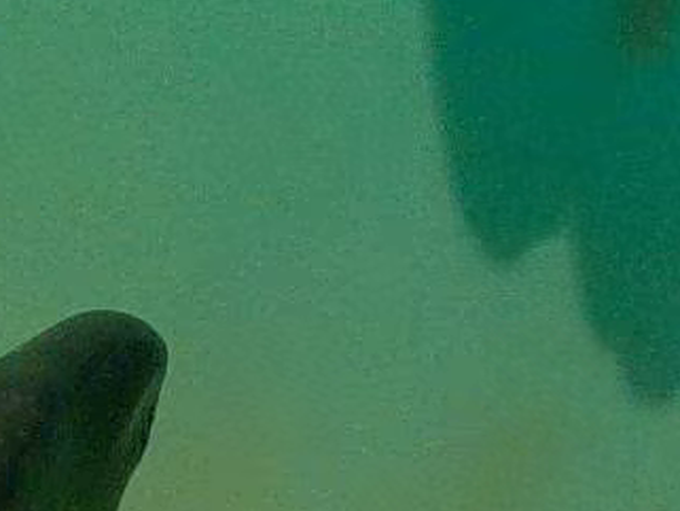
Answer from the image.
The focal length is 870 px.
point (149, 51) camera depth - 5 inches
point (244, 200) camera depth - 5 inches
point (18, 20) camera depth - 5 inches
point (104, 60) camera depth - 5 inches
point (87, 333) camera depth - 3 inches
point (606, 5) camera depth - 4 inches
